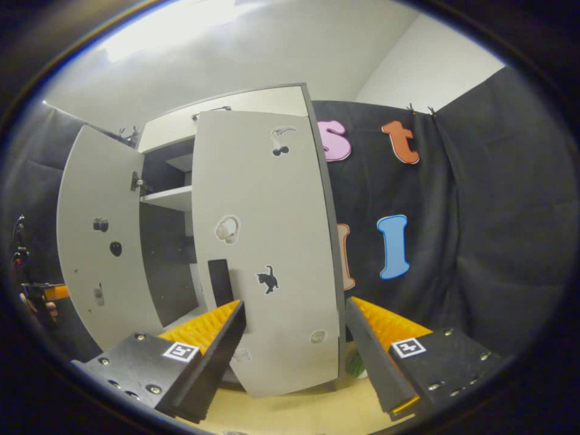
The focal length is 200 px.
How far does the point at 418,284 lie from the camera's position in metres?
0.74

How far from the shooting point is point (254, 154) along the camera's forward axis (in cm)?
35.8

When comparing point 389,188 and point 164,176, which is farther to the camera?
point 389,188

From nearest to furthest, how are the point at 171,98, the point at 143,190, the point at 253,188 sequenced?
the point at 253,188
the point at 143,190
the point at 171,98

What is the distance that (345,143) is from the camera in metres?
0.79

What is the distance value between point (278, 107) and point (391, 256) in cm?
77.8

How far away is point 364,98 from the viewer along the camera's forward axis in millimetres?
1834

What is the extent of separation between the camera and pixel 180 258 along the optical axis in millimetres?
620

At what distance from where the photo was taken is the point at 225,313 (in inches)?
4.68

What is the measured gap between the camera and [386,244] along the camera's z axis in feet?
2.48

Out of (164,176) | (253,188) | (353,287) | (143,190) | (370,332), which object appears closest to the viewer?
(370,332)

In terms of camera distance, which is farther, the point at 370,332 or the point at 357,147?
the point at 357,147

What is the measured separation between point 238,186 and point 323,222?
18.1 cm

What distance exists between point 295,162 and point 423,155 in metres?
0.85

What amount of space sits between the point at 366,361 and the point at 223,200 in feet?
1.10

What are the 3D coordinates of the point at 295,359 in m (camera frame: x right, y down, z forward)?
(0.011, 0.363, 0.327)

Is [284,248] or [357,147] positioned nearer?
[284,248]

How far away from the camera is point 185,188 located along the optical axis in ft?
1.46

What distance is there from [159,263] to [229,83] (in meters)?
2.17

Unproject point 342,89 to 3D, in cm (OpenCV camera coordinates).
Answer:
(68.2, -191.2, 195.2)

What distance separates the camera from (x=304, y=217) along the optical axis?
370mm

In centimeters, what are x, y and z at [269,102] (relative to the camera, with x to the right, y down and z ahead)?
(-5.7, -36.2, 44.7)

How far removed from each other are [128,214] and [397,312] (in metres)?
1.13
